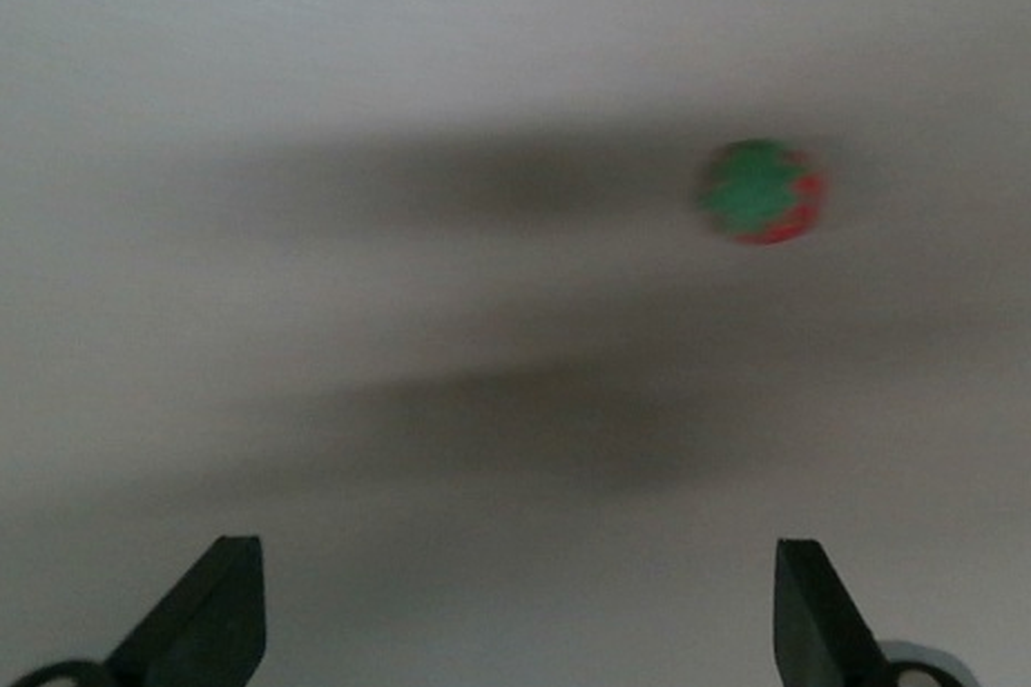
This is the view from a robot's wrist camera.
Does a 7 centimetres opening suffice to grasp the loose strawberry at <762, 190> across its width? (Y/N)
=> Y
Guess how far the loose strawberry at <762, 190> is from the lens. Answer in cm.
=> 26.5 centimetres
